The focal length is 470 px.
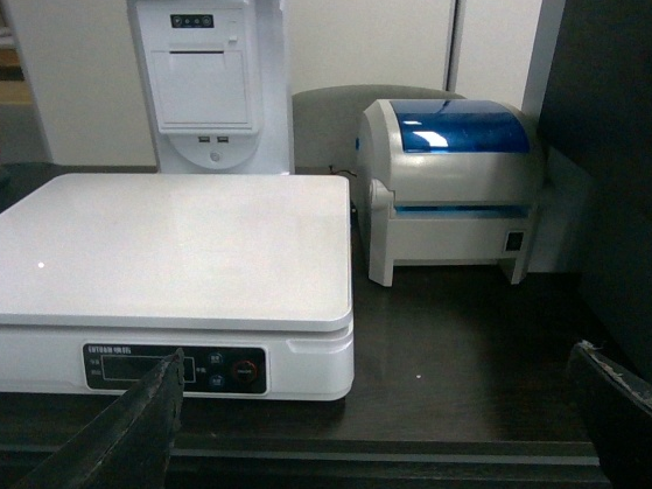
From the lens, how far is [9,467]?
339mm

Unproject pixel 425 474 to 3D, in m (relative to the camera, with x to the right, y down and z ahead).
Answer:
(0.078, 0.181, 0.363)

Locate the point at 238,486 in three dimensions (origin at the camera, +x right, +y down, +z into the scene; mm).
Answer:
(-69, 190, 362)

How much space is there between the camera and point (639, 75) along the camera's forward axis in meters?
0.317

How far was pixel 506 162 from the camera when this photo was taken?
46.1 cm

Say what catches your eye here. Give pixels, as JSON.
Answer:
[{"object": "scale", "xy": [155, 239]}]

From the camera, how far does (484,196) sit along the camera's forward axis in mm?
463

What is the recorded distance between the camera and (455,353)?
428 millimetres

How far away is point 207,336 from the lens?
1.086 ft

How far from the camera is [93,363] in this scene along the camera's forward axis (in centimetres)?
33.6

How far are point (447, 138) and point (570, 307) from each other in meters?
0.217

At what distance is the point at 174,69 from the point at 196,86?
3.0cm

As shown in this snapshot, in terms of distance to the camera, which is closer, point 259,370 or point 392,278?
point 259,370

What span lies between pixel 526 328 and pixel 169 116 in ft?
1.548

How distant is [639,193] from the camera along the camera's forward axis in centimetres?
31.2

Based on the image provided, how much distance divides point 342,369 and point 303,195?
23.1cm

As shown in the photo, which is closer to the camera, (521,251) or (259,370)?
(259,370)
